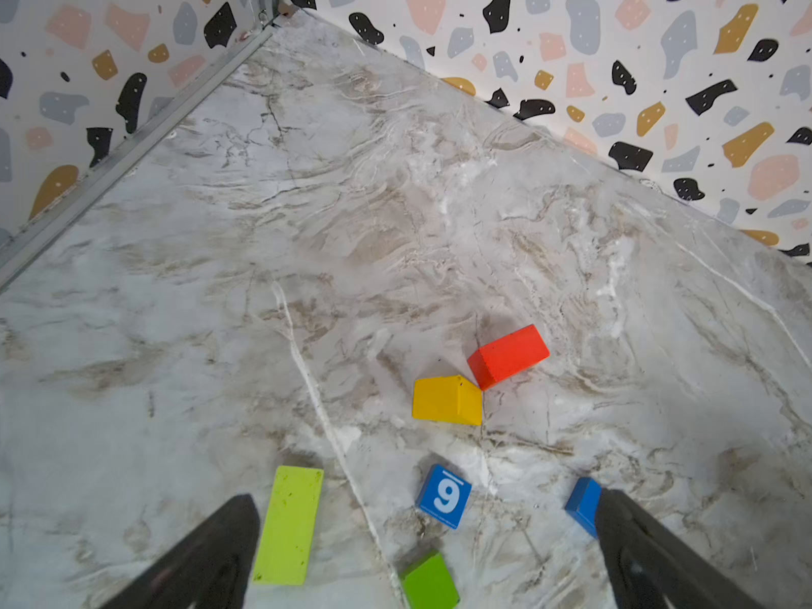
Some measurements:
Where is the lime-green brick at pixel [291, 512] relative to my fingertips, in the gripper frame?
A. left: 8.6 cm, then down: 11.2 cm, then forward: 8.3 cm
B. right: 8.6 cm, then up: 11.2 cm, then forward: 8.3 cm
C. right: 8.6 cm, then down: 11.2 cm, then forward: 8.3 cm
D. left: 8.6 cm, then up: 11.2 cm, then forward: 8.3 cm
A
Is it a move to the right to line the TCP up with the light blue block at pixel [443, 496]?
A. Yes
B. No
A
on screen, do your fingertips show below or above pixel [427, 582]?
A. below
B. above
B
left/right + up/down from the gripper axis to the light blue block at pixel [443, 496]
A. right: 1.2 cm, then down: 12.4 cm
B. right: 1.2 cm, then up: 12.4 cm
A
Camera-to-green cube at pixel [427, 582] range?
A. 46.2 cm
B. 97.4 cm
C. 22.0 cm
C
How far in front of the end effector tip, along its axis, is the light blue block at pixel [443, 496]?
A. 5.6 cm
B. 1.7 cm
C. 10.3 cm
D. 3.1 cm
C
